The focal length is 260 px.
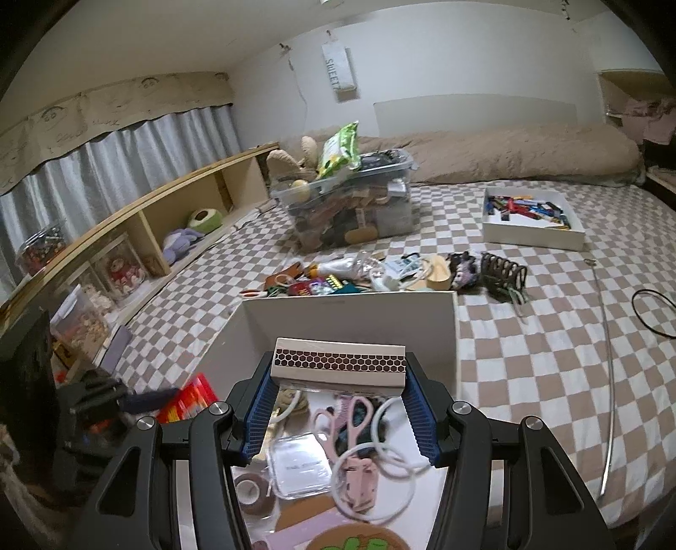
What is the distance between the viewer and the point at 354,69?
3.286 ft

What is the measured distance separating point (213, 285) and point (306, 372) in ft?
2.170

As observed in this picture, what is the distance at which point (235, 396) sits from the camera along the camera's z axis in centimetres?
8.4

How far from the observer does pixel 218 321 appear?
521 mm

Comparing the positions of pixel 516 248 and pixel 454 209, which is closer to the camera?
pixel 516 248

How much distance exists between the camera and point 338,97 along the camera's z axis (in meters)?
1.135

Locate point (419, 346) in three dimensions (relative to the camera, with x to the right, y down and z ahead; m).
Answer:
(0.086, 0.060, 0.271)

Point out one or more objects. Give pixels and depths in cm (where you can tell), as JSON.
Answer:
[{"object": "matchbox", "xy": [338, 367], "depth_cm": 10.6}, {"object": "clear bin", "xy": [351, 211]}, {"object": "black cable", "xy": [650, 313]}]

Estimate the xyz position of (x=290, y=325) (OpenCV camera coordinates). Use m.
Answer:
(-0.063, 0.042, 0.320)

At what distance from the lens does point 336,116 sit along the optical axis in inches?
47.57

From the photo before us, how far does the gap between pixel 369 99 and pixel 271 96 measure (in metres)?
0.597

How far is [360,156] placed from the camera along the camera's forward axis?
636 mm

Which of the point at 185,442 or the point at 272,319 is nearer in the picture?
the point at 185,442

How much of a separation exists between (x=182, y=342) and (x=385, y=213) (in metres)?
0.580

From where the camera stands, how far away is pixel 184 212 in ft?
3.373

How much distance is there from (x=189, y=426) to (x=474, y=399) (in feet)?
0.944

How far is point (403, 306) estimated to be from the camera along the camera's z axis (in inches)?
10.06

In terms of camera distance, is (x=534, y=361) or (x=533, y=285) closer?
(x=534, y=361)
